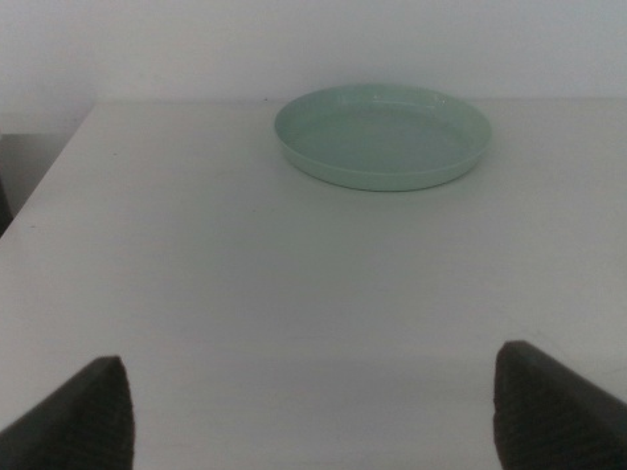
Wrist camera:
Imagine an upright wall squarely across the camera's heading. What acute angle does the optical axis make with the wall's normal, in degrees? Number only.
33
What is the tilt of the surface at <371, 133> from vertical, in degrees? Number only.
89
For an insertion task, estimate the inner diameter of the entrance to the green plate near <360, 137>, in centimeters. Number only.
17.6
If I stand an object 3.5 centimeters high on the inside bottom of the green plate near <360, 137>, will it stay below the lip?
no
